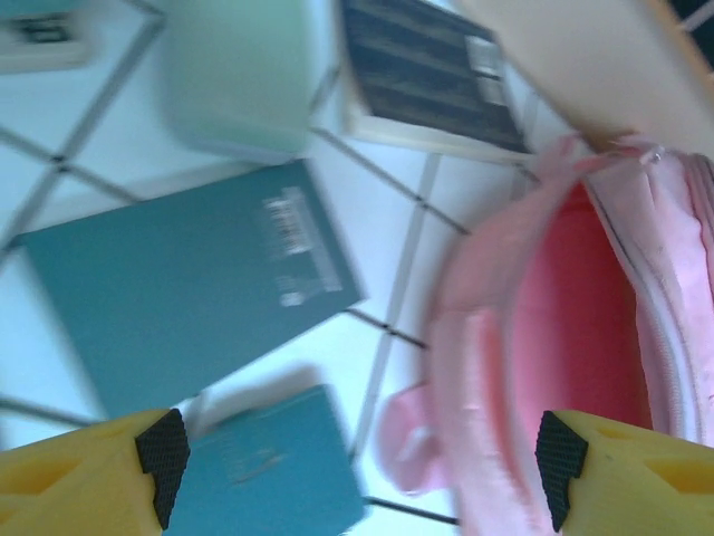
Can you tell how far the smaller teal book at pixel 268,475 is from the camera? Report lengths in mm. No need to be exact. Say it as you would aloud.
Two hundred ten millimetres.
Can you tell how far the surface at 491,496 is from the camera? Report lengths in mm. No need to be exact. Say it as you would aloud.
Two hundred fifty-seven millimetres.
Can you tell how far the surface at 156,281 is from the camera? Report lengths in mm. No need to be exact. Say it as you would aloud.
Two hundred two millimetres.
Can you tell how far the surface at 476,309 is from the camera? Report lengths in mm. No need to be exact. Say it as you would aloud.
Two hundred sixty-one millimetres.
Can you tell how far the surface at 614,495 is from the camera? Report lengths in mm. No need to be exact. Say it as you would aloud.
Sixty-eight millimetres.
